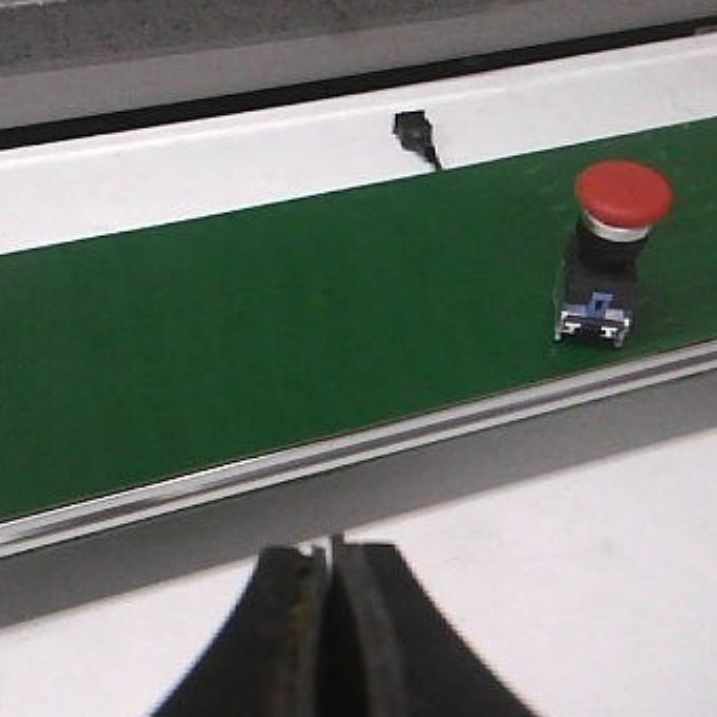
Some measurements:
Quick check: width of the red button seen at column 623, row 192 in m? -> about 0.038 meters
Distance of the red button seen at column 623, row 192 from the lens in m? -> about 0.425 meters
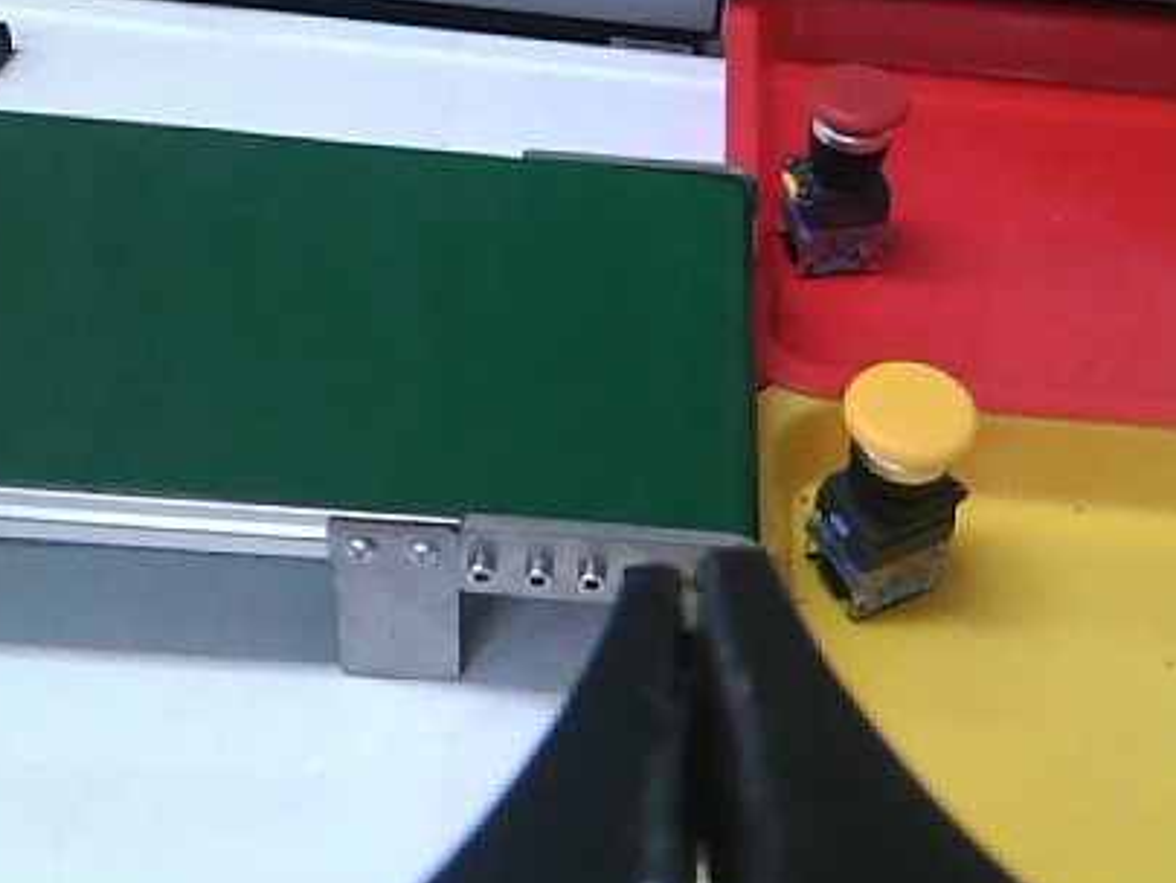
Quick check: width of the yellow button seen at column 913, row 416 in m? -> about 0.036 meters
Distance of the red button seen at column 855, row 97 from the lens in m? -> about 0.502 meters
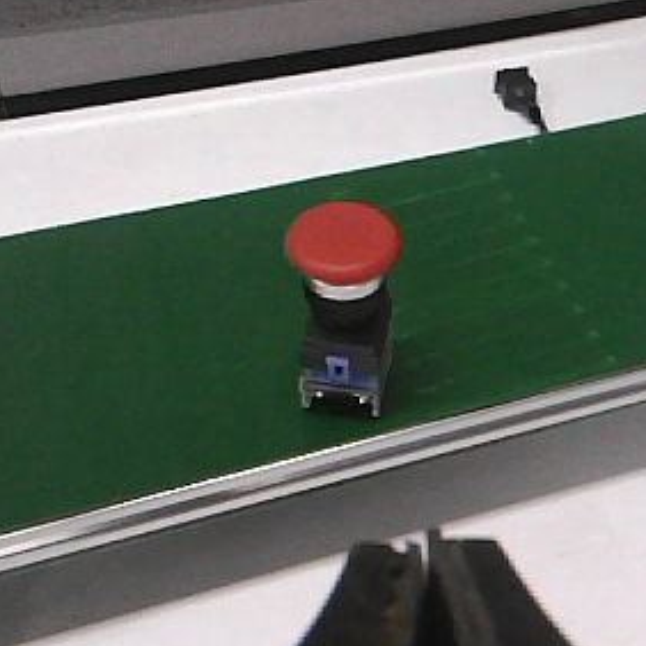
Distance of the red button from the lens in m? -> about 0.359 meters
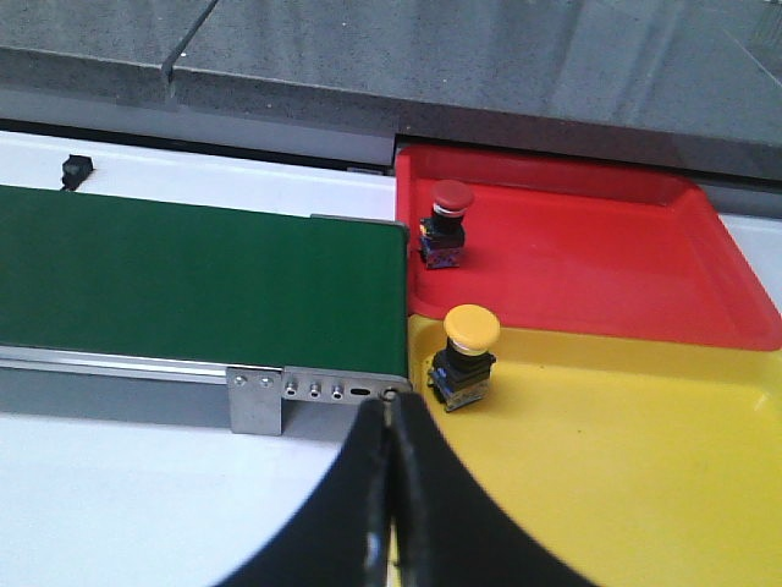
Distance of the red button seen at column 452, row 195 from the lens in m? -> about 0.500 meters
